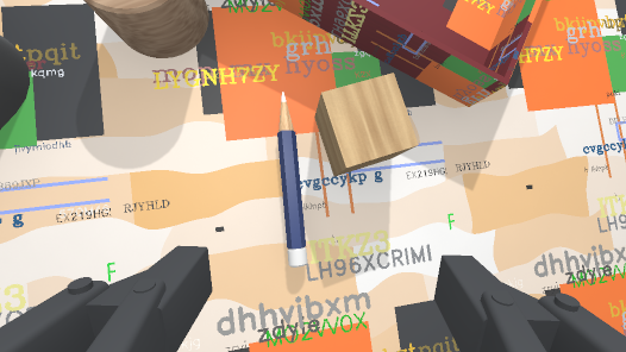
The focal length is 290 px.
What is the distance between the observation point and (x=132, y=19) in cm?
13.3

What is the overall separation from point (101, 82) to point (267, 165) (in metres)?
0.10

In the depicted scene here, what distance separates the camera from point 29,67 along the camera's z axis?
6.35 inches

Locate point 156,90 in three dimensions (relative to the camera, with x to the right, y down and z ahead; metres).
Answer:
(-0.085, -0.046, 0.165)

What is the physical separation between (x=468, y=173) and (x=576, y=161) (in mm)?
76

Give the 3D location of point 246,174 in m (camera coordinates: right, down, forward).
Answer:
(-0.036, -0.001, 0.164)

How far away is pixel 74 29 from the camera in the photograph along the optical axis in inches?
6.51

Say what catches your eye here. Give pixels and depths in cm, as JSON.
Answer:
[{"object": "block", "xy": [364, 124], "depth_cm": 13.4}, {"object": "pencil", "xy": [290, 189], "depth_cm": 15.5}, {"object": "cylinder", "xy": [146, 7], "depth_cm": 13.0}]

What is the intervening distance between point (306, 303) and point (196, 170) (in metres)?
0.09

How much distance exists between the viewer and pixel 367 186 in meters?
0.17

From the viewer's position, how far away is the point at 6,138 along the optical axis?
0.16 m

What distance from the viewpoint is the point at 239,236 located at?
15.9 cm

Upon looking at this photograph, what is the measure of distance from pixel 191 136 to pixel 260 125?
0.04 metres

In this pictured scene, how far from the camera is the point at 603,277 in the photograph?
17.3 cm

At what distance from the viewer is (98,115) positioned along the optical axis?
16.1 cm
